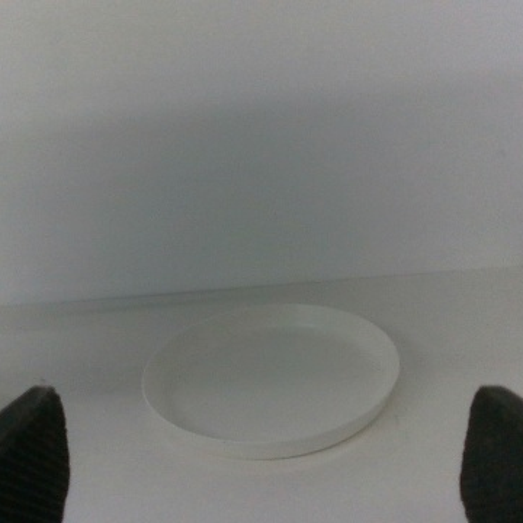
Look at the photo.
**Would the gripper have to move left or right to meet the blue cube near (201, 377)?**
no blue cube visible

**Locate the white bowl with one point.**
(272, 376)

